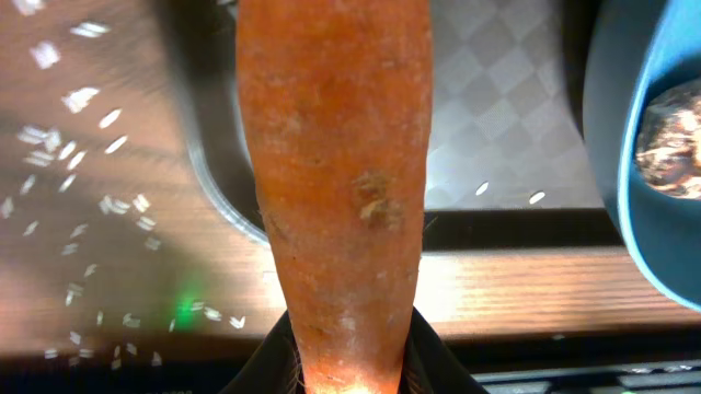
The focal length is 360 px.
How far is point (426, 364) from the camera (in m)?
0.063
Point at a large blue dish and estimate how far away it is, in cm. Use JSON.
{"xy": [646, 42], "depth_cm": 6.9}
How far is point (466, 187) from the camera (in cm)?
14.3
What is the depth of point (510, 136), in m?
0.131
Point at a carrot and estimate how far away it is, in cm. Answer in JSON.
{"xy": [334, 64], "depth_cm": 4.5}
